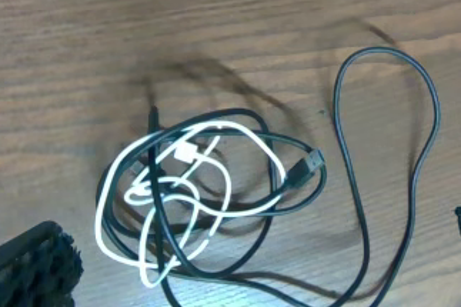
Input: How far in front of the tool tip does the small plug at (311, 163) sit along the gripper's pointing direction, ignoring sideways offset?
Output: Approx. 18.3 centimetres.
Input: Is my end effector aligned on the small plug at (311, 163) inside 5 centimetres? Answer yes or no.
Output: No
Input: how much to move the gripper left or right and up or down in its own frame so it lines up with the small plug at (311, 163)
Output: 2.0 centimetres to the right and 11.0 centimetres down.
